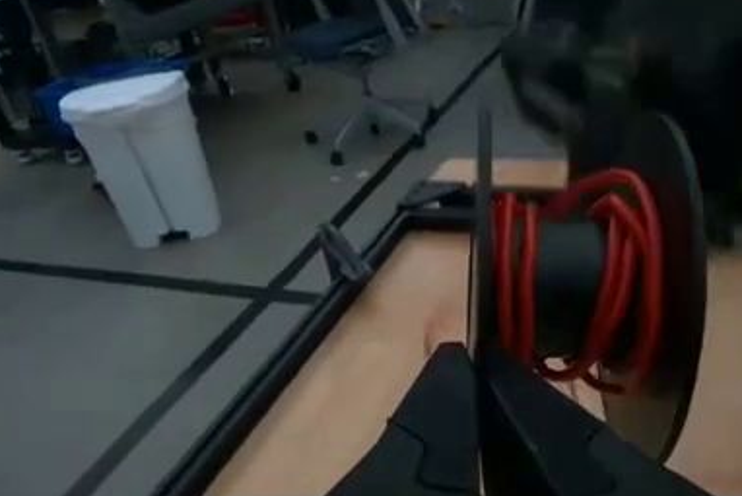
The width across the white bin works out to 38.3 centimeters.
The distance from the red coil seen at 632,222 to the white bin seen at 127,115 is 237.9 centimeters.
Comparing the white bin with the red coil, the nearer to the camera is the red coil.
